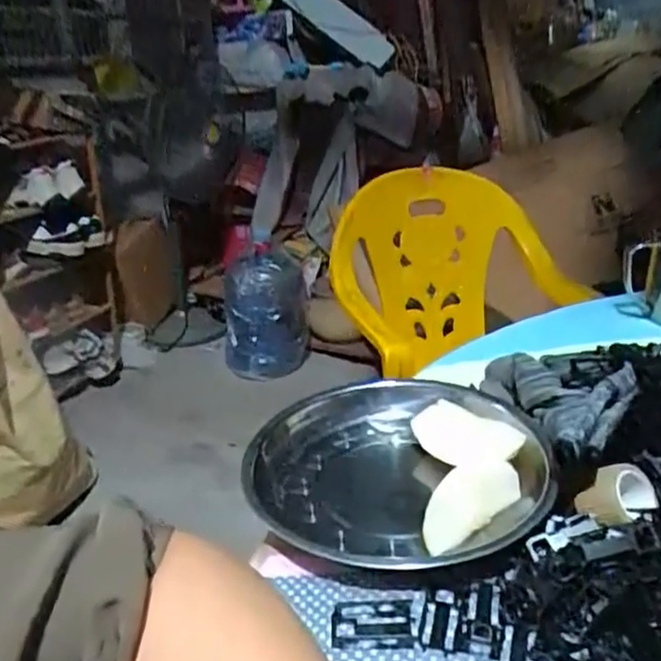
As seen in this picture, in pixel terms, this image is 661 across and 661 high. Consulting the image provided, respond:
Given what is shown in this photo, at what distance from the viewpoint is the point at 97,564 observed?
25.2 centimetres

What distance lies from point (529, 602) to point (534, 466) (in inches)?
4.87

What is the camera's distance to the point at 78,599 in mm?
237

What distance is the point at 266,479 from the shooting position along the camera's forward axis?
0.423 m

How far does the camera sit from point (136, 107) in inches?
104.72

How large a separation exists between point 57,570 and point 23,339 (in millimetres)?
1508

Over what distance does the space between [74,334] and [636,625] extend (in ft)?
7.757

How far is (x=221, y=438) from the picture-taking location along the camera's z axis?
2.060 m

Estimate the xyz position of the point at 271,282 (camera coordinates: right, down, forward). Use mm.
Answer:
(-219, -177, 2404)

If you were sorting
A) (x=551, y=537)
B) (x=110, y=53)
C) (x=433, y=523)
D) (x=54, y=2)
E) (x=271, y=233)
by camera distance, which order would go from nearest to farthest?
1. (x=551, y=537)
2. (x=433, y=523)
3. (x=54, y=2)
4. (x=110, y=53)
5. (x=271, y=233)

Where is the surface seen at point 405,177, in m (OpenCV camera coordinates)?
(0.177, -0.360, 1.517)

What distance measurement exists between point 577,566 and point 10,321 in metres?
1.574

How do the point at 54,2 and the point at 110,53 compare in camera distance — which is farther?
the point at 110,53

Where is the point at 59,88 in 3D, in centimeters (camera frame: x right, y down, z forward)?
(-97.9, -87.4, 233.4)

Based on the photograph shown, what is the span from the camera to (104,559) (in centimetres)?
25.4

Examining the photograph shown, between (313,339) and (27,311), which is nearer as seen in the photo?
(27,311)

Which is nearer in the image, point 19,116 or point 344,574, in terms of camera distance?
point 344,574

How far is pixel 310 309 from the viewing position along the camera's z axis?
2602 mm

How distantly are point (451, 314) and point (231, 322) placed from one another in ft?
3.831

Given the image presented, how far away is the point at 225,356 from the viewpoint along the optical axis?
2.653 metres

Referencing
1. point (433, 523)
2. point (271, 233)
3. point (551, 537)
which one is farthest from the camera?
point (271, 233)

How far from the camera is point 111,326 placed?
2.551m

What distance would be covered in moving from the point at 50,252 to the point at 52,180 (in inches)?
10.12
